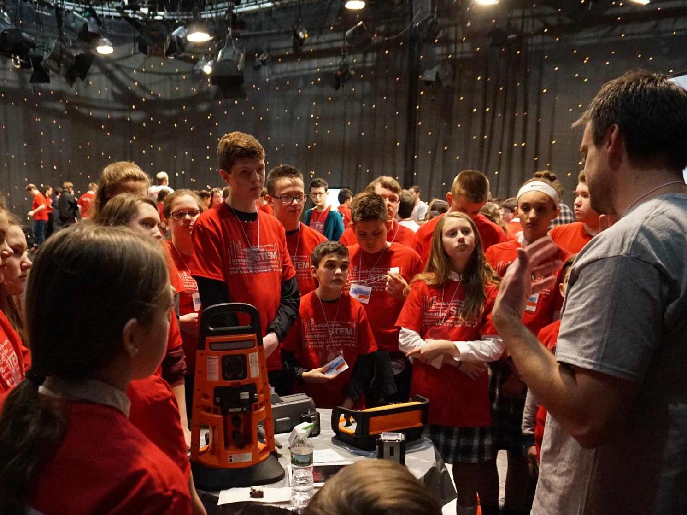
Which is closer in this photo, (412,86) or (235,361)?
(235,361)

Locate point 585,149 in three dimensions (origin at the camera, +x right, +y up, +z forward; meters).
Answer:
(0.55, 0.25, 1.30)

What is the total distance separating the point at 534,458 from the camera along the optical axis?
8.66ft

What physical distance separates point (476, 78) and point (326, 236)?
633 cm

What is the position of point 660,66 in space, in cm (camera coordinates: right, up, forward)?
(450, 273, 818)

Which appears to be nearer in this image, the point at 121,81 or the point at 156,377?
the point at 156,377

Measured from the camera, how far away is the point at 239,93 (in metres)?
10.2

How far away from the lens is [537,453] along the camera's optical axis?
251 centimetres

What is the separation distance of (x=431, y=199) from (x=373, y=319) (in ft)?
24.7

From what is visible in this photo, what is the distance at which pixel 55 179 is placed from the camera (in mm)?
12621

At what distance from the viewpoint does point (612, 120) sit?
121 centimetres

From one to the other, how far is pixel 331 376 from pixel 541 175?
2899 mm

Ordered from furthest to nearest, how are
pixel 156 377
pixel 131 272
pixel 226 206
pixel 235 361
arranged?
pixel 226 206, pixel 235 361, pixel 156 377, pixel 131 272

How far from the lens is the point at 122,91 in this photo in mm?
13140

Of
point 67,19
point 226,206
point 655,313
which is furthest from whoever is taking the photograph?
point 67,19

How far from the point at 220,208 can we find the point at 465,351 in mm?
1324

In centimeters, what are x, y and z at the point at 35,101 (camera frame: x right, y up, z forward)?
(-717, 363, 1218)

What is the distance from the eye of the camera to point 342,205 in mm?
7617

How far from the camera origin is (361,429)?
188cm

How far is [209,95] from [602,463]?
1301 cm

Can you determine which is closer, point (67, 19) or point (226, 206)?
point (226, 206)

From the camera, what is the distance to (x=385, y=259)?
335 cm

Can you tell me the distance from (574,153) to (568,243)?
20.9 ft
